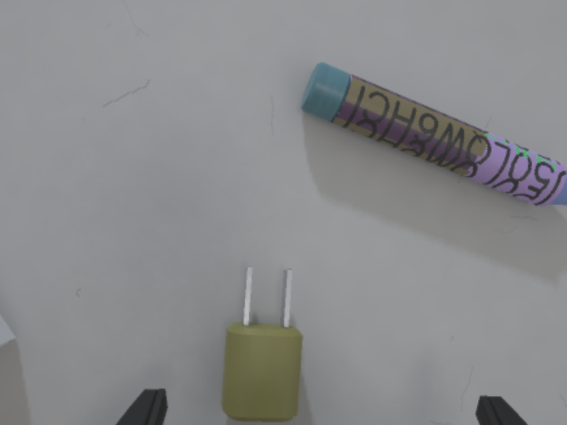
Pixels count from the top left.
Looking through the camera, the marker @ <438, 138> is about 17.8 centimeters away.
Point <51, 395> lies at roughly 16.1 centimeters from the camera.
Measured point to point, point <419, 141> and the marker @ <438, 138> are 0.6 centimeters apart.
